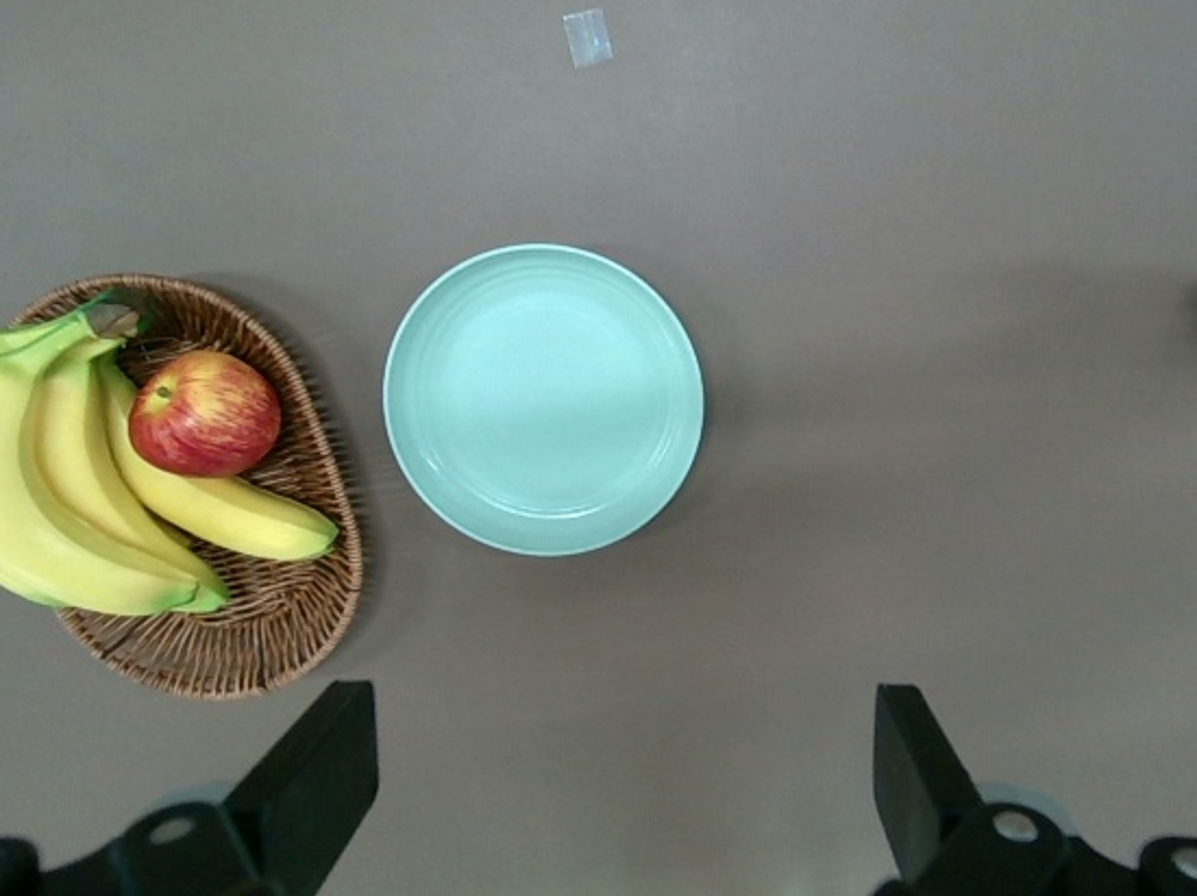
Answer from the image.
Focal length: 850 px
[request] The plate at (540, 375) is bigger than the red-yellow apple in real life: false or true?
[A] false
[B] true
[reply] B
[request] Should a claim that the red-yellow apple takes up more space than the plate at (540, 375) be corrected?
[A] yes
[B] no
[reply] A
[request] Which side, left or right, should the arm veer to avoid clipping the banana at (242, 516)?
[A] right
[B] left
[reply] A
